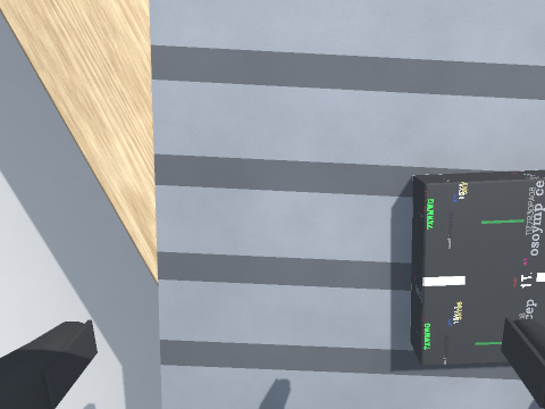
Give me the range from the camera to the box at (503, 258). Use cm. 19.3 cm
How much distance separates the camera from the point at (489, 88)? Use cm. 19.8 cm
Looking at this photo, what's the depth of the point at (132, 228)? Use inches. 9.0 in
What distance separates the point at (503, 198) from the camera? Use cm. 18.7 cm
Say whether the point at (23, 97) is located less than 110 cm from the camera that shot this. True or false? true
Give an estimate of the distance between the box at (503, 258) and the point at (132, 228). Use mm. 182 mm
